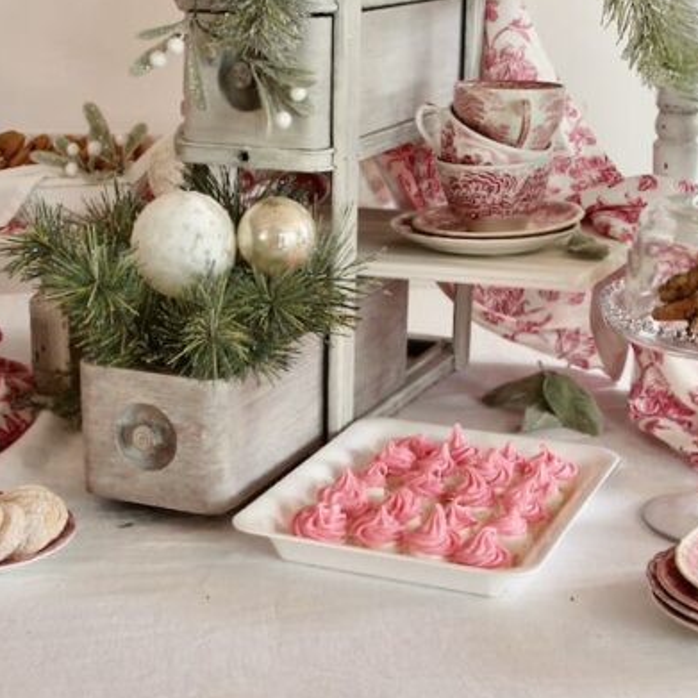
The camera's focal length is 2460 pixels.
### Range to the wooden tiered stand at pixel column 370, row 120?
180.2 cm

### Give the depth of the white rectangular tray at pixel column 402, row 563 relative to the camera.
159.3 cm

